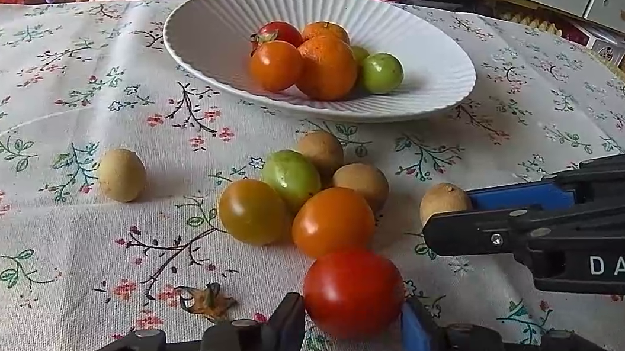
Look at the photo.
- If this photo were printed across a two-page spread, which page would the white ribbed plate at (209, 30) be on, right or left?
A) left B) right
- A) left
- With one ping from a sonar on the camera, would it pick up the echo off the glossy red cherry tomato at (353, 292) after the one off the green fruit at (383, 76)?
A) no B) yes
- A) no
- Pulling a blind down over this picture from the top, which disappears first: the orange tomato at (334, 219) or the green fruit at (383, 76)?
A) the green fruit B) the orange tomato
- A) the green fruit
- To bring the white ribbed plate at (209, 30) to the middle of the view, should the image content be dragged right or left?
A) left B) right
- B) right
